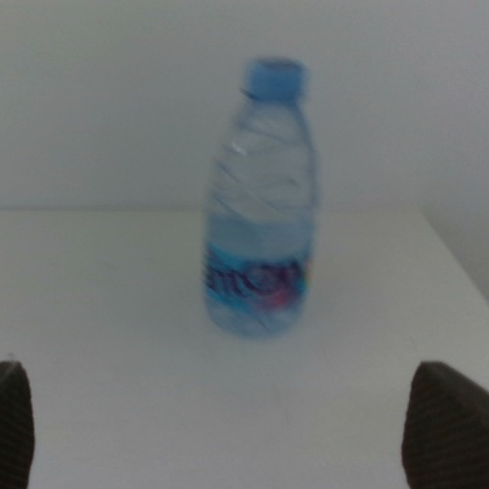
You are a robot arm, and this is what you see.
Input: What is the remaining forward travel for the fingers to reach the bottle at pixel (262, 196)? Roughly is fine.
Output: 22 cm or so.
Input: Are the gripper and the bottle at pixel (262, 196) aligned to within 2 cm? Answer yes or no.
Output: No
